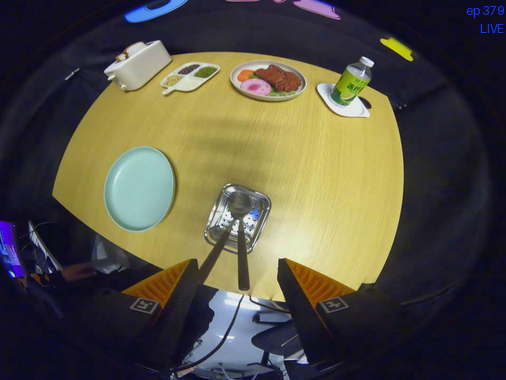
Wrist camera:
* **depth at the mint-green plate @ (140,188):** 0.337 m.
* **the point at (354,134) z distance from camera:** 0.359 m.
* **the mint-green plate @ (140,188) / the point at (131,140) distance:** 0.167 m.
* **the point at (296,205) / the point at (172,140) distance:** 0.322 m.
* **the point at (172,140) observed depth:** 0.361 m.
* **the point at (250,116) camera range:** 0.368 m.
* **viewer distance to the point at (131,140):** 0.363 m.
